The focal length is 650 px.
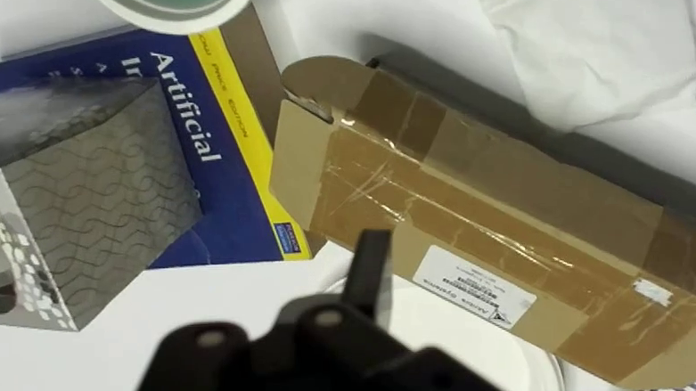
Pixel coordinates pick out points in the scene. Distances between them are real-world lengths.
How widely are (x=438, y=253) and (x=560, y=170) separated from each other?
100mm

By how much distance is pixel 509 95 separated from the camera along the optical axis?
408 millimetres

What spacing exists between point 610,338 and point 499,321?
7.6 centimetres

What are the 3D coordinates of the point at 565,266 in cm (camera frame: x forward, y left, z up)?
(37.5, -12.9, -4.3)

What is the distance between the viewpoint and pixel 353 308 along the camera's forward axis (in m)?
0.121

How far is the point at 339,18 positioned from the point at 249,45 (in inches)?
2.44

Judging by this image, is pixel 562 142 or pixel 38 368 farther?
pixel 38 368

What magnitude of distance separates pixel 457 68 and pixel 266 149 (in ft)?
0.463

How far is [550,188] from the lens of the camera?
1.189 feet

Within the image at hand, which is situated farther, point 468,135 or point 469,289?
point 469,289

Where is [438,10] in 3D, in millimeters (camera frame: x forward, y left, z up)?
(400, -56, 115)

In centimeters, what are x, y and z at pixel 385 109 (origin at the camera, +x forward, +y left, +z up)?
(37.5, -2.2, 4.9)

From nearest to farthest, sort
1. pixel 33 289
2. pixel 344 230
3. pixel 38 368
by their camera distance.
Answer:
pixel 33 289 < pixel 344 230 < pixel 38 368

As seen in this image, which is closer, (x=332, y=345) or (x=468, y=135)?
(x=332, y=345)

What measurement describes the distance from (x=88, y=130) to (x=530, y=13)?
266mm

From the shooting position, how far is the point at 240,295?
0.601m

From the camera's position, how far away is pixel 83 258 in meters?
0.407

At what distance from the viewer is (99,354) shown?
2.403ft

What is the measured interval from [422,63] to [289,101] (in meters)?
0.092

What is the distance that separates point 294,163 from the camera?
42.9cm

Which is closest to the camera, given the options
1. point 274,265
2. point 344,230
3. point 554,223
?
point 554,223

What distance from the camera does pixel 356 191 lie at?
1.348 feet

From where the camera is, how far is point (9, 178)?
36.2 cm
